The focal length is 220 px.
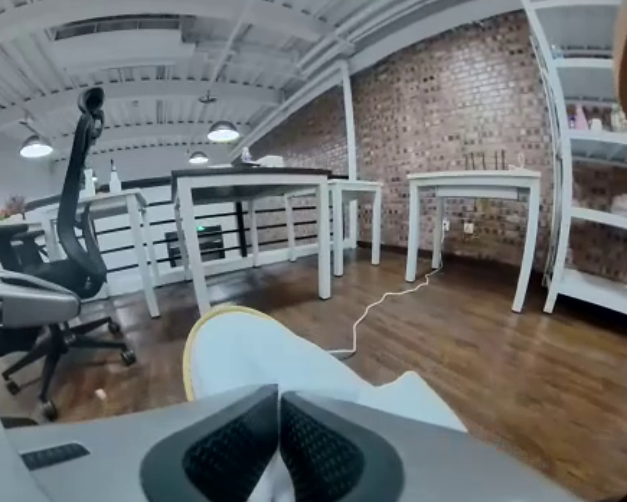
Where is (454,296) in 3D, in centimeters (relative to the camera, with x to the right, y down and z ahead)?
(90.7, 26.6, 126.5)

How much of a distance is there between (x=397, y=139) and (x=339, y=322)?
2.20 m

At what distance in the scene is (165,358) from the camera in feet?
2.35

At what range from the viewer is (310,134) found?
3.44m

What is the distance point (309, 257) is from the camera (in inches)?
97.78

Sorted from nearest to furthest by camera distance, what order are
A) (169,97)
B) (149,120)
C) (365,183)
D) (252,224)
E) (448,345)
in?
(448,345)
(365,183)
(252,224)
(169,97)
(149,120)

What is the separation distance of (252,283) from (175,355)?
955mm

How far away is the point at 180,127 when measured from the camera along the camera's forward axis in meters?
4.28

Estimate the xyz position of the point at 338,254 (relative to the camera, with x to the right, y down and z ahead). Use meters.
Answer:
(0.193, 0.026, 1.717)

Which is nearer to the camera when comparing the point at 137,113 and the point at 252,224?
the point at 252,224

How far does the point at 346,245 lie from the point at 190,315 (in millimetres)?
2214

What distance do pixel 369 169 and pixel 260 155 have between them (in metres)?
3.28

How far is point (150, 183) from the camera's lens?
160.4 cm

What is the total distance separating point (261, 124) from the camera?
434.6cm

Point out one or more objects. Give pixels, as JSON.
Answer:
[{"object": "slipper", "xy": [247, 358]}]

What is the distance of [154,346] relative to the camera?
2.571ft

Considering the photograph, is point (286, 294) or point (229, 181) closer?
point (229, 181)

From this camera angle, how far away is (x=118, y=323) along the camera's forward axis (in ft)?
3.17
